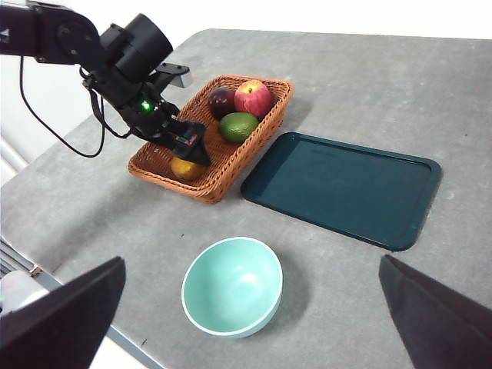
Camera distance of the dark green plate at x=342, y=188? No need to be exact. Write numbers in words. Fifty-two centimetres.
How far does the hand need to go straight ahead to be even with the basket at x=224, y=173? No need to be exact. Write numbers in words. Thirty-eight centimetres.
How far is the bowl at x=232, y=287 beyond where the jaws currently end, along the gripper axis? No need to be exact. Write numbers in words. Twenty-six centimetres.
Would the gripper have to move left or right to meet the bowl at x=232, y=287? Left.
